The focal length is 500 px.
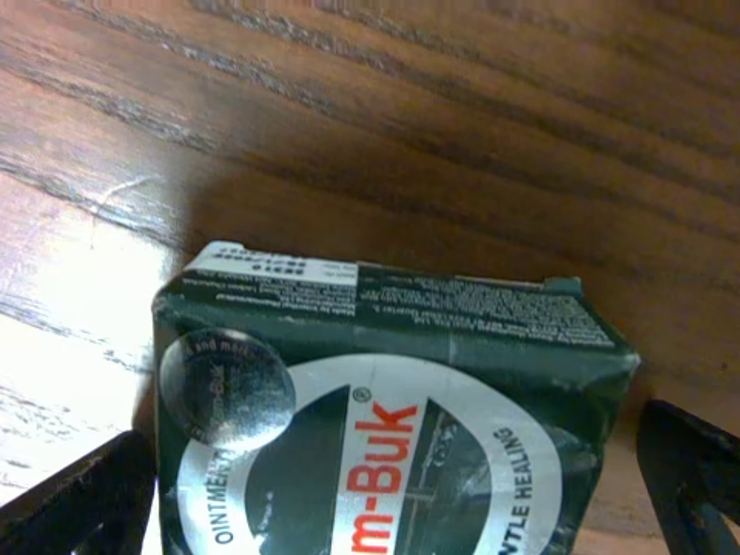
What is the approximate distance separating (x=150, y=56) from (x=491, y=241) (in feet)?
0.194

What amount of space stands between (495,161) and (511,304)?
23 mm

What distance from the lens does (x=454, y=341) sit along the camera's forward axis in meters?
0.065

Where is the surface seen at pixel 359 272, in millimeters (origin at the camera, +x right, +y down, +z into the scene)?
(-2, -1, 80)

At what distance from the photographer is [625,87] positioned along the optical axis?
7.4 cm

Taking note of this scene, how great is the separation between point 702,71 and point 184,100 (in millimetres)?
78

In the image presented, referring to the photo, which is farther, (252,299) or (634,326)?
(634,326)

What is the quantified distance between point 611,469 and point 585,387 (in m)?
0.047

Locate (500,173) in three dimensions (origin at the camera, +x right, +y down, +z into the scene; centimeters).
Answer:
(2.1, -1.6, 7.9)

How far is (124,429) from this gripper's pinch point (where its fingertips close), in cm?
4.9

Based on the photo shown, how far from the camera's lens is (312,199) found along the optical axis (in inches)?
3.16

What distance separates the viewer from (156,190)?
0.080 meters

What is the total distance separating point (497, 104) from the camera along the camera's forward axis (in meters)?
0.075

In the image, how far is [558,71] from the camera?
7.3cm

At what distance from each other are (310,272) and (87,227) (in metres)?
0.038

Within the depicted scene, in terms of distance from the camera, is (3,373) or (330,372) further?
(3,373)

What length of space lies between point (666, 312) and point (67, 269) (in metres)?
0.104

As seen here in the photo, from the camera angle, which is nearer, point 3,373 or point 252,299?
point 252,299

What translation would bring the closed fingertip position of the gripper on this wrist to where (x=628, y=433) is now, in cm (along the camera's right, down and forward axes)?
(5.0, -0.4, 0.2)

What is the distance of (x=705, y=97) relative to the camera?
74mm

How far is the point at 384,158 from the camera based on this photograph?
78 millimetres

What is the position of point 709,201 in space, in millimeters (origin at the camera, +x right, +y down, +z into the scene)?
(56, -12, 80)

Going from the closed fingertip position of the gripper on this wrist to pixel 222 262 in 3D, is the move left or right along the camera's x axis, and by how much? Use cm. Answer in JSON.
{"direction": "left", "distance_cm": 2.3}

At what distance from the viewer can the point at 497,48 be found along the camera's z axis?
2.84 inches
